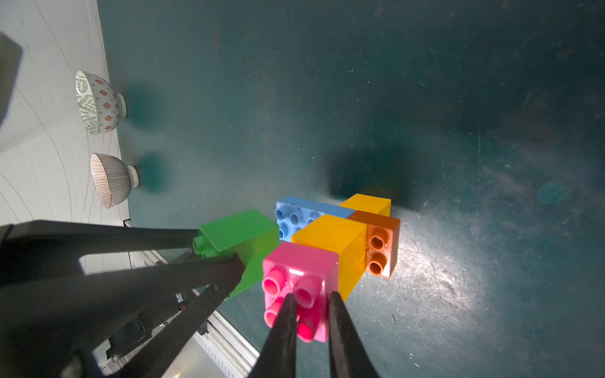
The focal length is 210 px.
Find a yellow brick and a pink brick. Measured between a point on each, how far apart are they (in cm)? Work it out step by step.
Yellow brick: at (335, 234), depth ≈ 11.8 cm
Pink brick: at (299, 268), depth ≈ 9.1 cm
Difference across the image ≈ 2.1 cm
Depth difference = 11.8 − 9.1 = 2.7 cm
Total distance = √(difference across the image² + depth difference²) = √(2.1² + 2.7²) = 3.4 cm
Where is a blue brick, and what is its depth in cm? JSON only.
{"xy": [297, 211], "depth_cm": 16.0}
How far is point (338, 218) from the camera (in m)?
0.14
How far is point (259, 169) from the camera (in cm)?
26.2
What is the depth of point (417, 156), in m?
0.16
